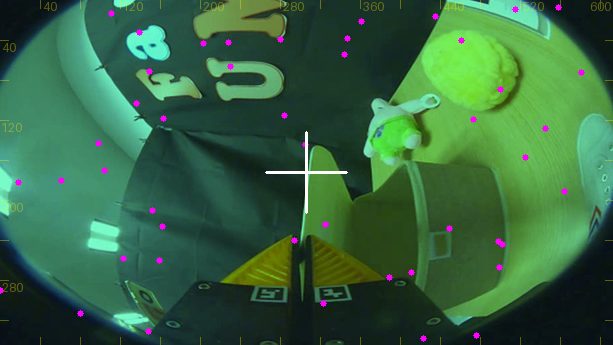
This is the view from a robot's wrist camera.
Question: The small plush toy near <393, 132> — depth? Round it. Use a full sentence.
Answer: The camera is separated from the small plush toy near <393, 132> by 13 inches.

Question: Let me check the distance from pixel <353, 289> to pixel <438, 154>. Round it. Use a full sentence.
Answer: A string stretched from pixel <353, 289> to pixel <438, 154> would measure 13 inches.

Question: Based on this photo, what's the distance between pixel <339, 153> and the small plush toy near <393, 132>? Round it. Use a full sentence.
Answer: A string stretched from pixel <339, 153> to the small plush toy near <393, 132> would measure 21 inches.

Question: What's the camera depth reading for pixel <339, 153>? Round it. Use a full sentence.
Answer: In camera coordinates, pixel <339, 153> has a depth of 34 inches.

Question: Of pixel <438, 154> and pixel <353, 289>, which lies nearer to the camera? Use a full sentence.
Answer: For pixel <438, 154> versus pixel <353, 289>, closer to the camera is pixel <353, 289>.

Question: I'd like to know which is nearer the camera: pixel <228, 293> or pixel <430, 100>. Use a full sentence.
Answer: Out of pixel <228, 293> and pixel <430, 100>, closest to the camera is pixel <228, 293>.

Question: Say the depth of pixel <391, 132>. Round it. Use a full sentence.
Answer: From the look of it, pixel <391, 132> is 13 inches from the camera.

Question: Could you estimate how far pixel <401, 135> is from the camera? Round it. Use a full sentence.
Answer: The distance from the camera to pixel <401, 135> is 13 inches.

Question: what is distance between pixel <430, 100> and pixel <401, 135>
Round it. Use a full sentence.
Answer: The distance separating pixel <430, 100> and pixel <401, 135> is roughly 4 inches.

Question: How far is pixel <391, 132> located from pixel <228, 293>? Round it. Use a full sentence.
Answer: The distance of pixel <391, 132> from pixel <228, 293> is about 15 inches.

